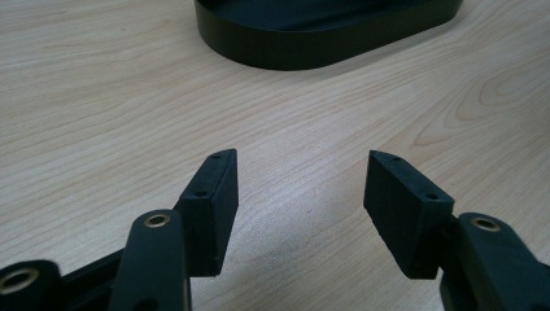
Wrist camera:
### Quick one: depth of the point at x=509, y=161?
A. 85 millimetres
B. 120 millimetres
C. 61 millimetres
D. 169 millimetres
D. 169 millimetres

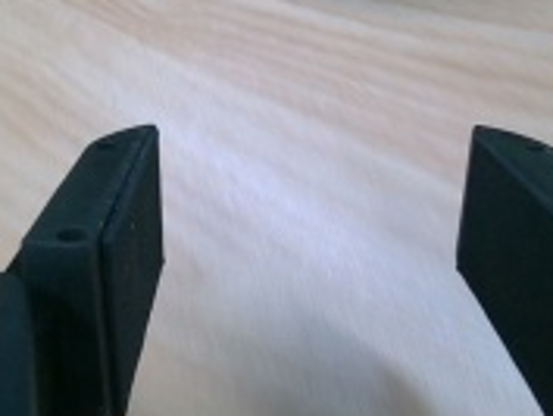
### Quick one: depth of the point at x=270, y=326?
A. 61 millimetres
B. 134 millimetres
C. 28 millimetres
B. 134 millimetres

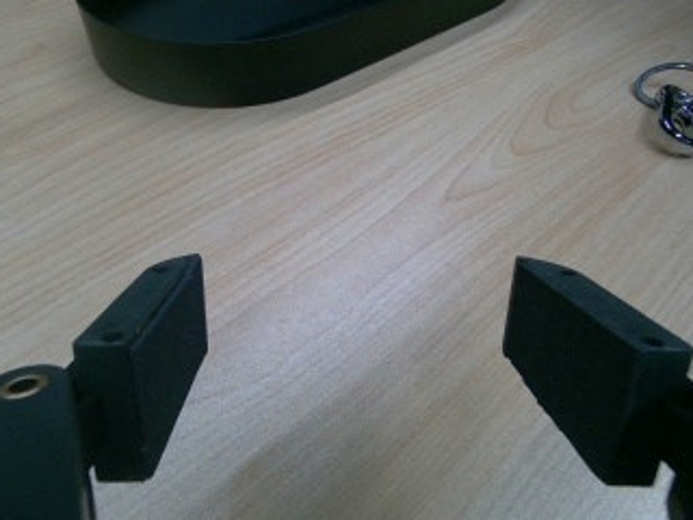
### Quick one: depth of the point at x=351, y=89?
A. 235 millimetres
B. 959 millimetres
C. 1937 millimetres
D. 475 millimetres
A. 235 millimetres

